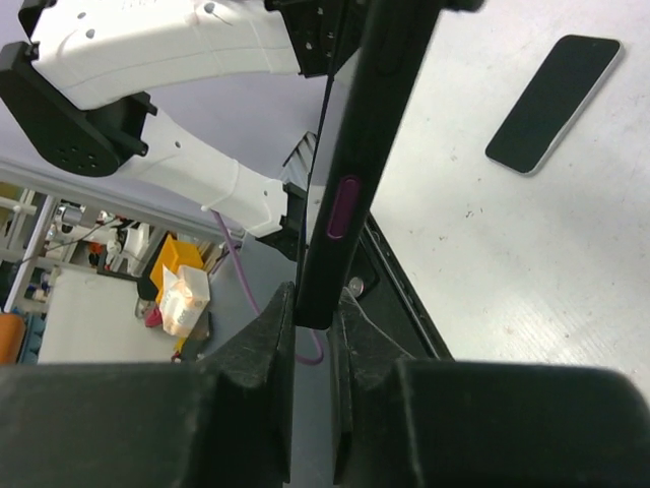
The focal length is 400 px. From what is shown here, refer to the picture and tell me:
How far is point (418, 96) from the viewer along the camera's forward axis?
1.893 feet

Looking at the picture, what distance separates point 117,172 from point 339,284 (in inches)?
13.65

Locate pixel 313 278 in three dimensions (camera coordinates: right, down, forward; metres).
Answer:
(-0.003, 0.010, 0.109)

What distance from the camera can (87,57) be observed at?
10.51 inches

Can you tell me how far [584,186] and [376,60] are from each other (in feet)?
1.23

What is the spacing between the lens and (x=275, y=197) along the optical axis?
0.51 metres

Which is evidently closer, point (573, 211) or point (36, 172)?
point (573, 211)

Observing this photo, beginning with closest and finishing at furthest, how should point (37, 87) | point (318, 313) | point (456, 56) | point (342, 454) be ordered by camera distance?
point (342, 454), point (318, 313), point (37, 87), point (456, 56)

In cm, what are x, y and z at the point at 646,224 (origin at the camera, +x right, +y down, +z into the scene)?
(26.4, -1.5, 32.2)

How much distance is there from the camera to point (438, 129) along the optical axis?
528mm

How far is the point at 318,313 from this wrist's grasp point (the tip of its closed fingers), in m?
0.03

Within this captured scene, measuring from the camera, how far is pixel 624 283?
32.3cm

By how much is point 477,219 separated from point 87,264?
121.02 inches

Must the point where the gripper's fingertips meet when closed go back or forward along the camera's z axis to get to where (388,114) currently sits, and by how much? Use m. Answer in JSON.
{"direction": "back", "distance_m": 0.069}

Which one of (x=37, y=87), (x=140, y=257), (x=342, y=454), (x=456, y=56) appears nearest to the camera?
(x=342, y=454)

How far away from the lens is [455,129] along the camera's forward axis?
1.662 ft

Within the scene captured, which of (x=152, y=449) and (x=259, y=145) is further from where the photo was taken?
(x=259, y=145)

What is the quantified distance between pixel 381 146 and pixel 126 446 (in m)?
0.07

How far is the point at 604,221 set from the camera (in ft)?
1.14

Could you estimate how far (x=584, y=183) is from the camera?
368 millimetres

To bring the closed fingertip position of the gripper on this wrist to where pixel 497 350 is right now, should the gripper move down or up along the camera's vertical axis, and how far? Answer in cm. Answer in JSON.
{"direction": "down", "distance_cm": 8.7}

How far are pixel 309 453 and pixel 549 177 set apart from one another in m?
0.46

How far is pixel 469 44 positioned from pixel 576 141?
22.4 cm

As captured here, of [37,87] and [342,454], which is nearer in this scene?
[342,454]

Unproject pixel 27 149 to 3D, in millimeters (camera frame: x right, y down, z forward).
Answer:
(-487, -153, 653)

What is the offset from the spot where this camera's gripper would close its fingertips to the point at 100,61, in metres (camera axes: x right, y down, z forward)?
(-0.150, -0.143, 0.121)

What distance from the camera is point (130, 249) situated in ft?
4.66
